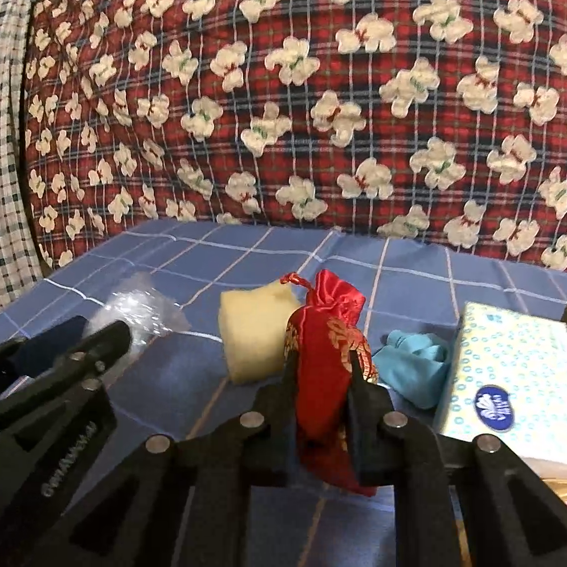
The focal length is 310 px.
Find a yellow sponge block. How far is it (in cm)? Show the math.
Position in the image: (252, 318)
Edges: (253, 289), (271, 374)
Size in the image = √((271 − 253)² + (374 − 289)²) = 87 px
Real size ≈ 6.4 cm
Distance from the camera = focal length × real size / size in the image = 310 × 6.4 / 87 = 22.8 cm
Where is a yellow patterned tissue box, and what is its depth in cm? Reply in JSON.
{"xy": [514, 386], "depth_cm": 13.5}
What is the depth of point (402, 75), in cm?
31.4
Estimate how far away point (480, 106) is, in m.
0.311
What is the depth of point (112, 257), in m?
0.384
